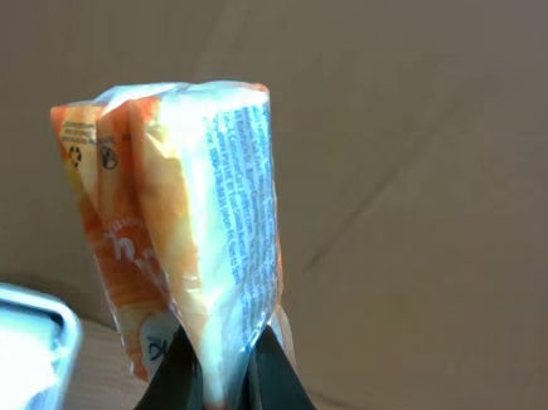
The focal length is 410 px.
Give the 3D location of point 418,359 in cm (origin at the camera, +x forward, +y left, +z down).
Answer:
(41.2, -13.9, 15.0)

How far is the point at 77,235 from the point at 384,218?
0.245 meters

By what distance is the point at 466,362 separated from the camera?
16.23 inches

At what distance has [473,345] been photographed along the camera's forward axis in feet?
1.289

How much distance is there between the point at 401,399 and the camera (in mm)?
467

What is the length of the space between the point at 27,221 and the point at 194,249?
0.319 metres

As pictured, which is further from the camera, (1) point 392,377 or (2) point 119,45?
(1) point 392,377

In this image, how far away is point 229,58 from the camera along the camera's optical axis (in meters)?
0.226

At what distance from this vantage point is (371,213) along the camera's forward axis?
0.966 feet

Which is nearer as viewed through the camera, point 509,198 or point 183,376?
point 183,376

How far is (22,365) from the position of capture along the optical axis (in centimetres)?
26.1

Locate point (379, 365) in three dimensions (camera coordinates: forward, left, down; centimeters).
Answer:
(42.3, -10.5, 16.1)

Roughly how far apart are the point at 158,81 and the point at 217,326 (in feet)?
0.650

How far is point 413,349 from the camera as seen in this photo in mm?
402

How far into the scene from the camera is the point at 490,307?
35.6cm

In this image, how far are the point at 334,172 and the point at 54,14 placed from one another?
0.192 metres

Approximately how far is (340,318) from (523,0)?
0.273 metres

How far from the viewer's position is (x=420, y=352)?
15.97 inches

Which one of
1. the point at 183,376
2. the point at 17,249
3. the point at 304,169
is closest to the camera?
the point at 183,376

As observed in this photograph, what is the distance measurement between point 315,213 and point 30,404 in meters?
0.230

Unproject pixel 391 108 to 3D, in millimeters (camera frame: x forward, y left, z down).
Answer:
(242, -67, -56)

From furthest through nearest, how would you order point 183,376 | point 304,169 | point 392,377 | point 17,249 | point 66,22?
point 392,377 → point 17,249 → point 304,169 → point 66,22 → point 183,376

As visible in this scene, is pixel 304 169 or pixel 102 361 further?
pixel 102 361
